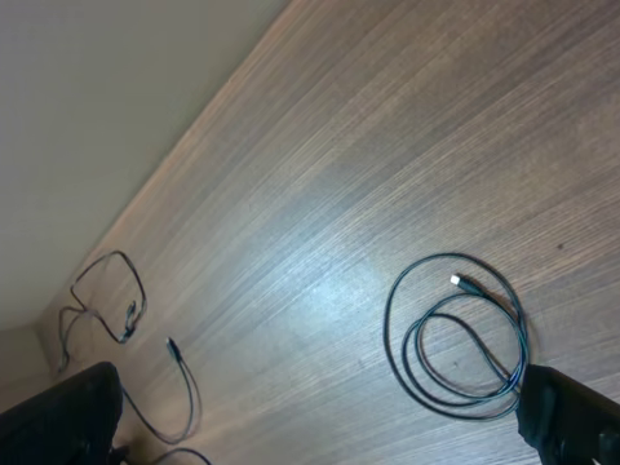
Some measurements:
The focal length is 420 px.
Of the two, the point at (246,282) and the point at (345,354), which is closest to the camera? Answer in a sentence.

Looking at the point at (246,282) and the point at (345,354), what sits nearer the lens is the point at (345,354).

Work out how far the point at (399,349) is from the camera's viewpoint. Answer in a sentence.

Looking through the camera, the point at (399,349) is about 41.8 cm away.

Any idea how far the point at (610,317) is from the point at (442,407)? Answer in a sentence.

The point at (610,317) and the point at (442,407) are 17.0 cm apart.

Estimate depth: the point at (442,407). Answer in a sentence.

In this image, the depth of the point at (442,407) is roughly 39.8 cm.

